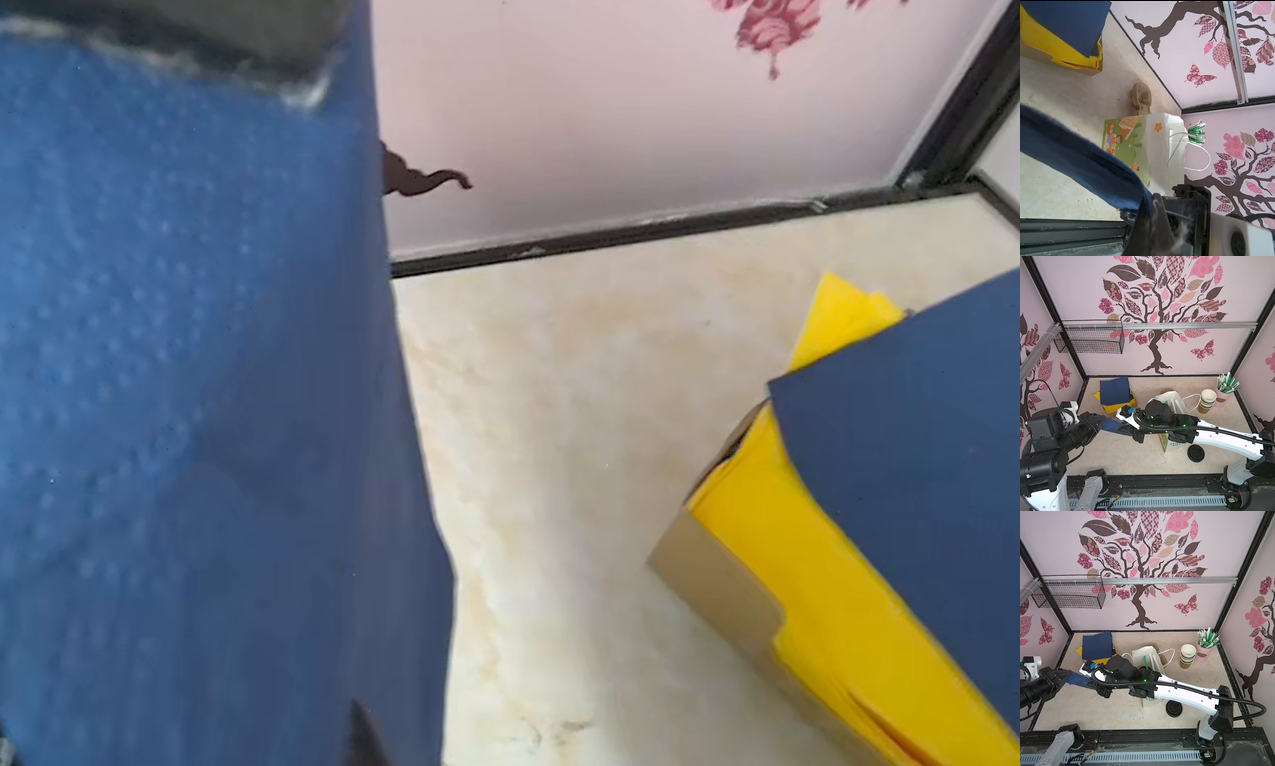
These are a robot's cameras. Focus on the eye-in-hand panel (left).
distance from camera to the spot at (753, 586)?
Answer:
0.459 metres
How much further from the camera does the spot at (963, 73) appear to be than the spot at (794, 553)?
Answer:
0.260 metres
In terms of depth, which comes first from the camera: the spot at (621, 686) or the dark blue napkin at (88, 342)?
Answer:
The dark blue napkin at (88, 342)
